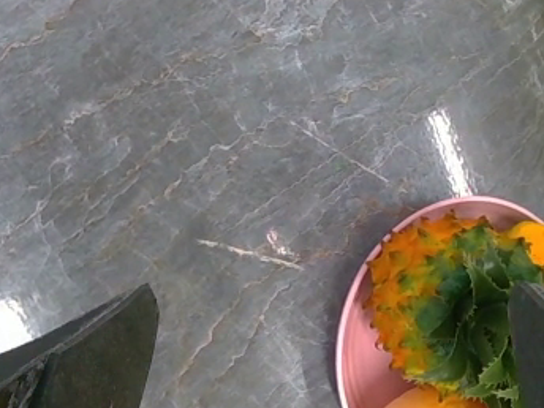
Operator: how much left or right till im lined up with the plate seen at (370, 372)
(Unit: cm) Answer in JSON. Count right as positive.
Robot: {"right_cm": 2.3}
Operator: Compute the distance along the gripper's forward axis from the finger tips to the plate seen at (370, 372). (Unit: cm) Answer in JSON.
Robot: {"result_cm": 9.8}
